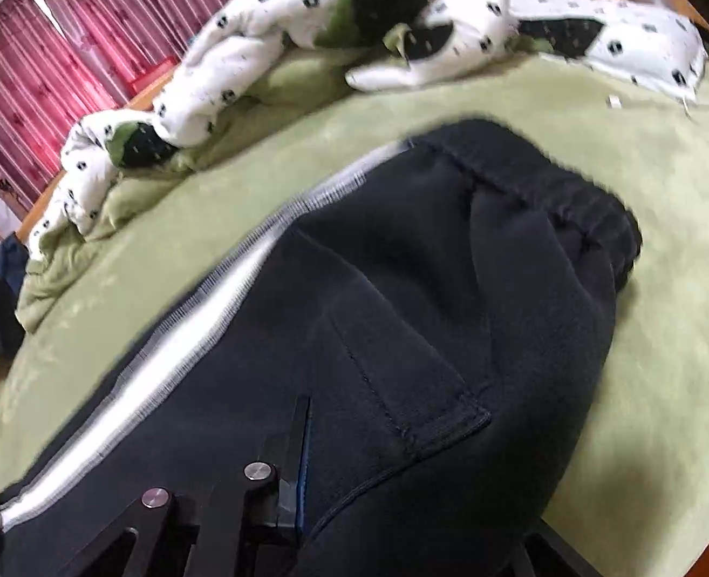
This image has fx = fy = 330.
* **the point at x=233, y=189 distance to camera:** 447 mm
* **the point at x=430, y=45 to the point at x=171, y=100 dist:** 450 mm
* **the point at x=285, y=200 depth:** 347 mm
